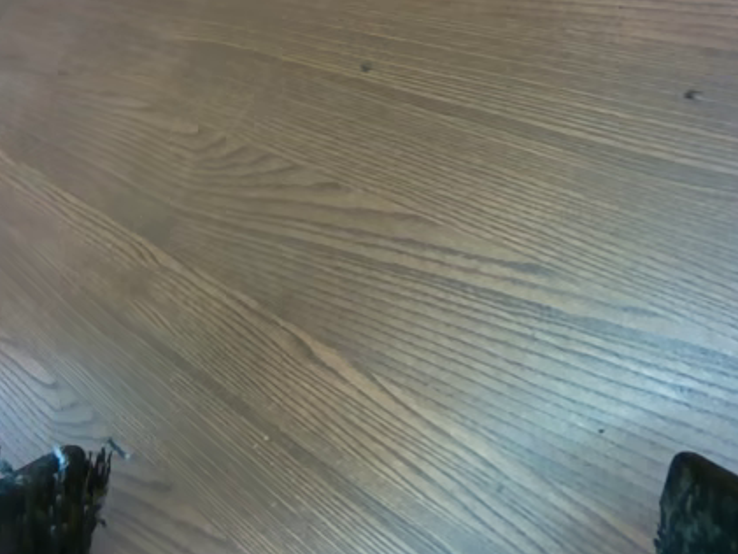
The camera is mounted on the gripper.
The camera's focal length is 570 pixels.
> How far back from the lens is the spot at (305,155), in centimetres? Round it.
50 cm.
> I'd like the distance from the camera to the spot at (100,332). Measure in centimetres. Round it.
55 cm.
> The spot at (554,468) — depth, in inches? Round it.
14 in.
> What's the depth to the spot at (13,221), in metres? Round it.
0.67 m.
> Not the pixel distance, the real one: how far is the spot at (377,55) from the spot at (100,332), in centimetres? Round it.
37 cm.
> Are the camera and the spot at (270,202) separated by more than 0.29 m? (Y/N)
Y.
